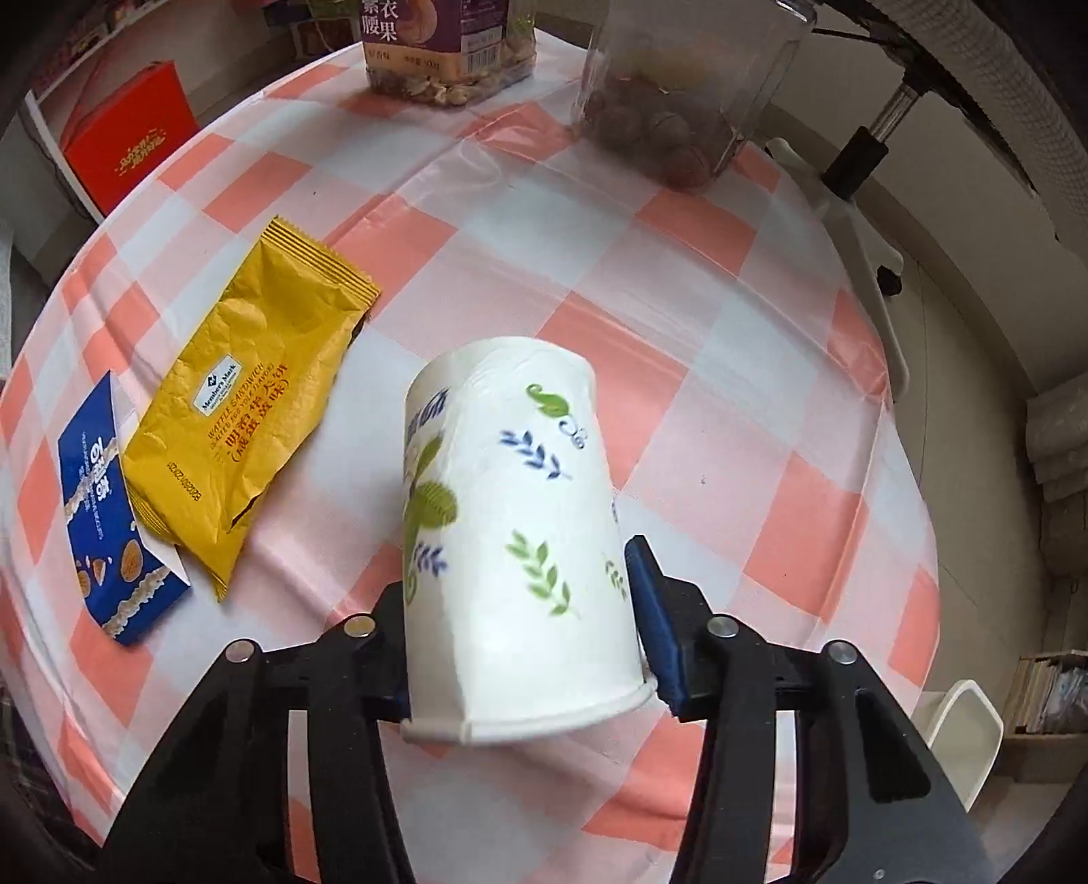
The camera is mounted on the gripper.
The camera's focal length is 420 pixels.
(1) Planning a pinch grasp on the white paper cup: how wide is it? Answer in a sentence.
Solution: It's about 4.4 centimeters across.
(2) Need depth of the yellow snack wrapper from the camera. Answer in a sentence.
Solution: I'd say 12.6 centimeters.
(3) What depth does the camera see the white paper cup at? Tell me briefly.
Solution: Somewhere near 6.6 centimeters.
